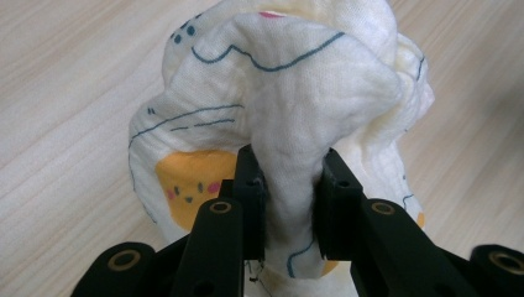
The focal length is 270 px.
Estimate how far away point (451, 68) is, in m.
0.246
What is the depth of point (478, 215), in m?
0.240
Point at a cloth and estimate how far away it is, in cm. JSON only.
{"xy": [295, 74], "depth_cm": 7.7}
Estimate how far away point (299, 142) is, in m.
0.078
